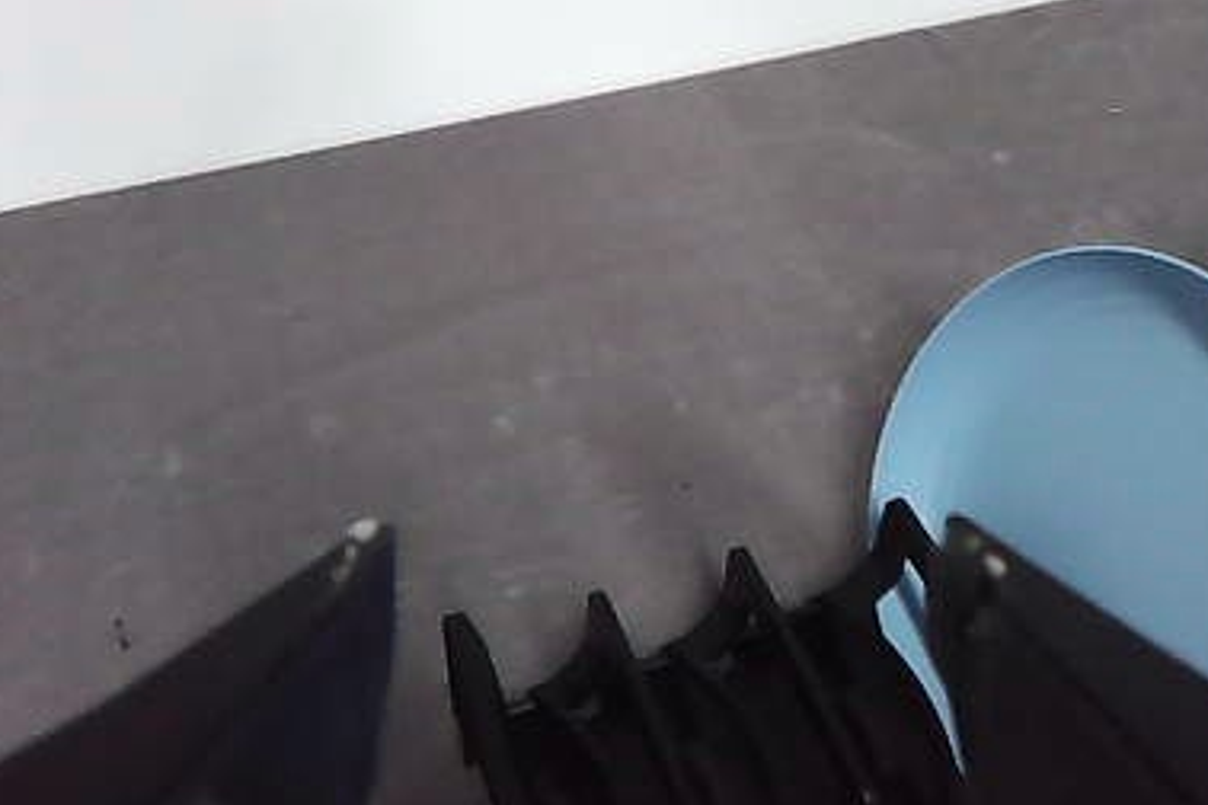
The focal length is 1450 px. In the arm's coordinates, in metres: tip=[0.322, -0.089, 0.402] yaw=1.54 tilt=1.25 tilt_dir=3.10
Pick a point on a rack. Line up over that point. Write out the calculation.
Rack: at (707, 790)
Going straight down, the gripper lands: below the picture
Gap right in the picture ≈ 0.020 m
Gap up in the picture ≈ 0.199 m
Picture right, in the arm's axes = (cos(yaw), sin(yaw)) = (cos(1.54), sin(1.54)) = (0.031, 1.000)
Picture up, in the arm's axes = (-sin(yaw), cos(yaw)) = (-1.000, 0.031)
Move = gap right × picture right + gap up × picture up = 0.020 × (0.031, 1.000) + 0.199 × (-1.000, 0.031) = (-0.198, 0.026) m
Goal = tip + move = (0.322, -0.089) + (-0.198, 0.026) = (0.124, -0.063) m
Length of the move = √((-0.198)² + 0.026²) = 0.200 m
Lined up before the move (within 0.02 m)? 0.200 ≥ 0.02, so no
